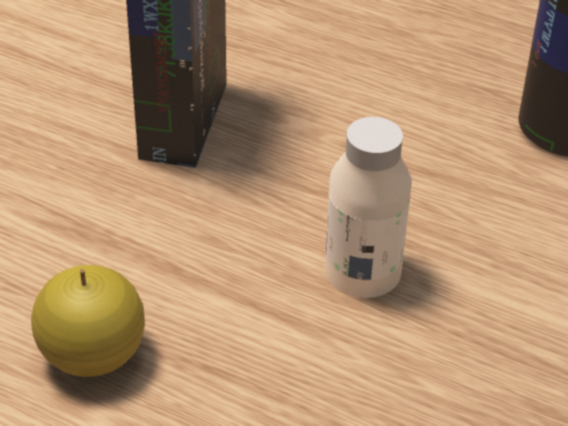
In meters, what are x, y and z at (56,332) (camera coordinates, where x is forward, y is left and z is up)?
(0.666, 0.117, -0.061)

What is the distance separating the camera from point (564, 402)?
694mm

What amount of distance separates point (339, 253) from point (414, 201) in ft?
0.32

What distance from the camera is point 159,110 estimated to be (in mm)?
799

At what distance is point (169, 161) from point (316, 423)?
0.734 feet

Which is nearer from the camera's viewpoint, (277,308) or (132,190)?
(277,308)

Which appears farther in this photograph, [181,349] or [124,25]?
[124,25]

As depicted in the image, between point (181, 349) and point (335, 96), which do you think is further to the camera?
point (335, 96)

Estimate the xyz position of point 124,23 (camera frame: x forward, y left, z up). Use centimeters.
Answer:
(94.2, 11.6, 13.8)

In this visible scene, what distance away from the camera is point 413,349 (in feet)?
2.36

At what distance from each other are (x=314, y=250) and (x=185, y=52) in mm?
140

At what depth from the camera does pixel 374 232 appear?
0.71 meters

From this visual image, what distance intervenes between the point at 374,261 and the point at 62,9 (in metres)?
0.36

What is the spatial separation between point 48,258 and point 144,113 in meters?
0.11

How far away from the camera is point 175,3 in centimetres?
74.3

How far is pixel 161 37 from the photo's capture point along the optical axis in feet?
2.50

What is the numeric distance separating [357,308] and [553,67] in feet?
0.66

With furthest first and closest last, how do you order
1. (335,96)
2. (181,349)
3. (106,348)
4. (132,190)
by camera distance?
(335,96), (132,190), (181,349), (106,348)

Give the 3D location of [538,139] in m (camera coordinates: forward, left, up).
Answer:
(0.841, -0.165, 0.047)

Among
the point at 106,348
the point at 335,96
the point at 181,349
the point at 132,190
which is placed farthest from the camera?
the point at 335,96

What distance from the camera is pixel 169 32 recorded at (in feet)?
2.48

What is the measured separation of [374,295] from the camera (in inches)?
29.36

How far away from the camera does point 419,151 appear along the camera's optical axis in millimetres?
843
